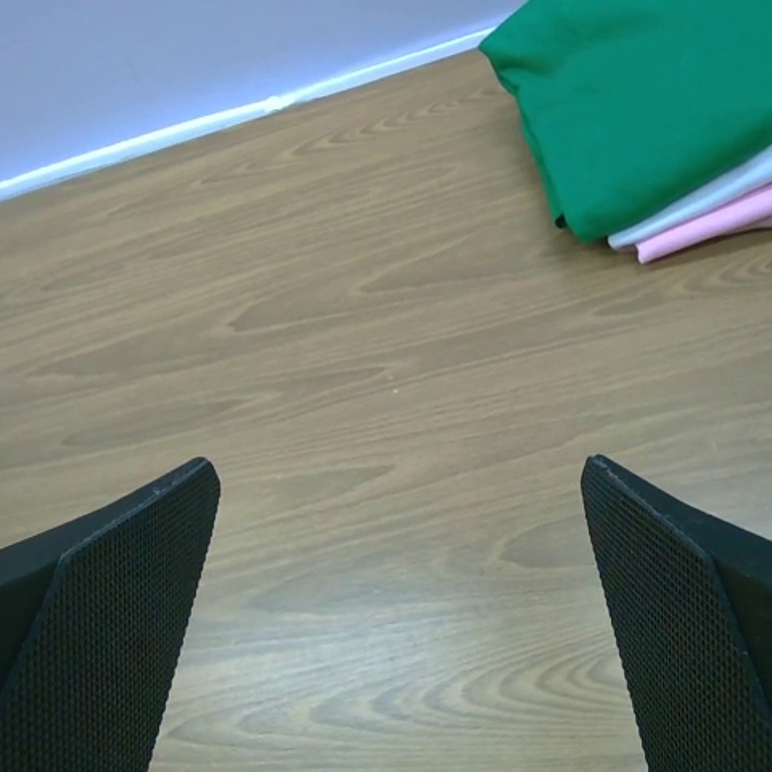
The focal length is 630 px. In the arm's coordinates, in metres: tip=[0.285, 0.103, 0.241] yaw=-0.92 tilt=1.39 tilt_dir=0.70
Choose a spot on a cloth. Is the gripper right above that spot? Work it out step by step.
Cloth: at (647, 97)
Going straight down, the gripper lands at: (529, 622)
Gap right in the picture ≈ 0.110 m
Gap up in the picture ≈ 0.281 m
Picture right, in the arm's axes = (cos(yaw), sin(yaw)) = (cos(-0.92), sin(-0.92)) = (0.606, -0.796)
Picture up, in the arm's axes = (-sin(yaw), cos(yaw)) = (0.796, 0.606)
Move = gap right × picture right + gap up × picture up = 0.110 × (0.606, -0.796) + 0.281 × (0.796, 0.606) = (0.290, 0.083) m
New position = tip + move = (0.285, 0.103) + (0.290, 0.083) = (0.575, 0.186) m
Length of the move = √(0.290² + 0.083²) = 0.302 m
Lined up (within 0.02 m)? 0.302 ≥ 0.02, so no
